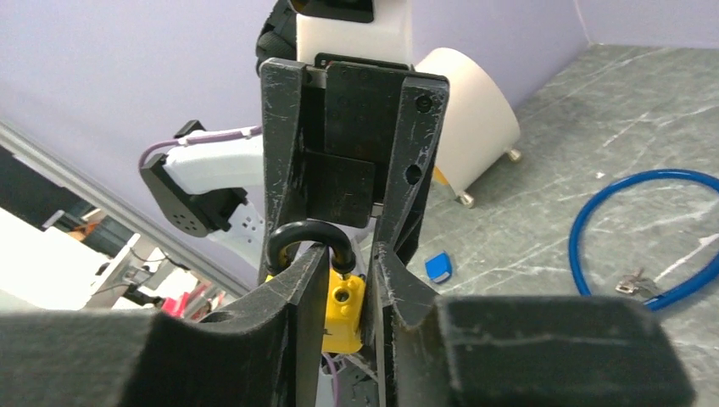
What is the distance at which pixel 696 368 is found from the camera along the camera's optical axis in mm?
342

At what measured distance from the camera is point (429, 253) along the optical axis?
28.02 inches

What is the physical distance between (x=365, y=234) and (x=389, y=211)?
0.75m

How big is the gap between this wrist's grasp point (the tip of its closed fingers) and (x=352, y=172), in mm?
71

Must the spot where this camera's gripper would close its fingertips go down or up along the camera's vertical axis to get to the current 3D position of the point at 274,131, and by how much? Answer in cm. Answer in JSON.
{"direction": "up", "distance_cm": 5.4}

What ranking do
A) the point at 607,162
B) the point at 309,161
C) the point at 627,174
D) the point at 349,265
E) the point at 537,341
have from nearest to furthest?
1. the point at 537,341
2. the point at 349,265
3. the point at 309,161
4. the point at 627,174
5. the point at 607,162

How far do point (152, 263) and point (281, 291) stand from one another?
1043mm

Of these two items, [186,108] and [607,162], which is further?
[186,108]

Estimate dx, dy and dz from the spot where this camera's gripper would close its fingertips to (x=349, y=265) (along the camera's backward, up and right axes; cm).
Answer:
(-0.9, -0.9, -0.1)

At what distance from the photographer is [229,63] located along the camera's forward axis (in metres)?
0.73

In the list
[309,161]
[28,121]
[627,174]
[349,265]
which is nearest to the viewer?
[349,265]

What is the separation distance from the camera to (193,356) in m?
0.04

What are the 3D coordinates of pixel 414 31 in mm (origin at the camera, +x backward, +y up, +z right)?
(-763, 354, 100)

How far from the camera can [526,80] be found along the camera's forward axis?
33.48 inches

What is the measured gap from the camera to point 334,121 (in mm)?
196

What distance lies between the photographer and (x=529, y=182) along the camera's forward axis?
65.5 centimetres

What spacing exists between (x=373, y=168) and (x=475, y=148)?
47.9cm

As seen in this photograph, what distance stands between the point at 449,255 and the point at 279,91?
21.64 inches

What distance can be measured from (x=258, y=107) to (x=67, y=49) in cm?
35.1

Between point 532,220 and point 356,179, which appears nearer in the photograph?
point 356,179

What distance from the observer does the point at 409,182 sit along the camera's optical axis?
0.584 feet

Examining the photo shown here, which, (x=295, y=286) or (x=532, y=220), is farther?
(x=532, y=220)

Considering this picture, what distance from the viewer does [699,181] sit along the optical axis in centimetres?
45.2

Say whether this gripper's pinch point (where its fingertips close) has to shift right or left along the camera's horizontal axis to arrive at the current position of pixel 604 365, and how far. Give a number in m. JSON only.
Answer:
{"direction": "right", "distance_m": 0.025}

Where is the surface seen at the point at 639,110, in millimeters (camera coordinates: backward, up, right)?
(-594, 149, 446)

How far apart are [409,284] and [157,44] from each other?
2.620 ft

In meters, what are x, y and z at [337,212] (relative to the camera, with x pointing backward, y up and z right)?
(-0.229, -0.007, -0.018)
